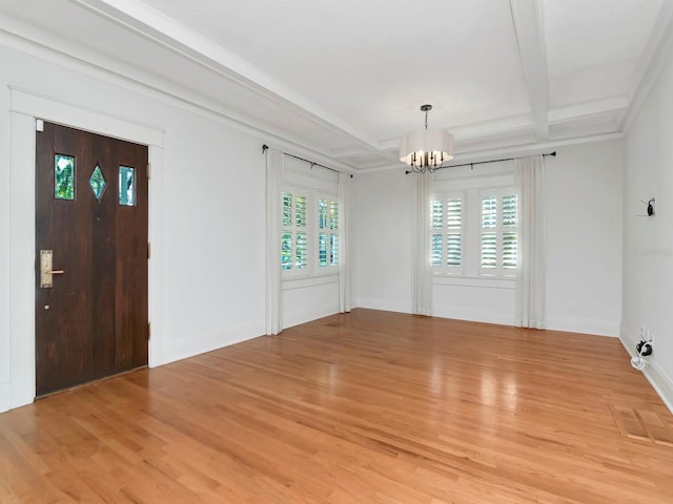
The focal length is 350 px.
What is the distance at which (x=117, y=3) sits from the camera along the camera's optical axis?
244cm

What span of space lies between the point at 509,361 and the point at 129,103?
505cm

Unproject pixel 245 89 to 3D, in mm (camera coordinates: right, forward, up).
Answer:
(-995, 3838, 1777)

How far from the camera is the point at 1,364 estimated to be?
111 inches

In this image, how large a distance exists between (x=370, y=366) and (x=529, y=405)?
158 centimetres

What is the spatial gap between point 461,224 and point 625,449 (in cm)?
455

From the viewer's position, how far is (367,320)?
20.7ft

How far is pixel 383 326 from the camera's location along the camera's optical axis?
233 inches

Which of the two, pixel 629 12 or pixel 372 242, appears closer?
pixel 629 12

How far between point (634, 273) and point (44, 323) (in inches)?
248

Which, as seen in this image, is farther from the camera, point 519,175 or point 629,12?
point 519,175

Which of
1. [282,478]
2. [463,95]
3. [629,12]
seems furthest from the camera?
[463,95]

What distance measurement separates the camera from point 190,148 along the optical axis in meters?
4.24

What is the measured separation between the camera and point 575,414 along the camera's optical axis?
9.19 ft

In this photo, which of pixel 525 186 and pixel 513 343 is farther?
pixel 525 186

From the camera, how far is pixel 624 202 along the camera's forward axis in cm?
501

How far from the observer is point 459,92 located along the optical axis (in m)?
4.08

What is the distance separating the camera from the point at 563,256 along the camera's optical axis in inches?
219

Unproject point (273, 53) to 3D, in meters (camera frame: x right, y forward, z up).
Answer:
(-0.58, 3.26, 1.85)

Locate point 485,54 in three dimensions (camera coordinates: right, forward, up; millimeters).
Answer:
(1371, 3234, 1827)

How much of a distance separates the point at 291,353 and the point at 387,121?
3447mm

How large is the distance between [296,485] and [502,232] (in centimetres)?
539

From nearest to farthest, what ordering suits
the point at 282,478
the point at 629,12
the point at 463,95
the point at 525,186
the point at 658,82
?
the point at 282,478
the point at 629,12
the point at 658,82
the point at 463,95
the point at 525,186
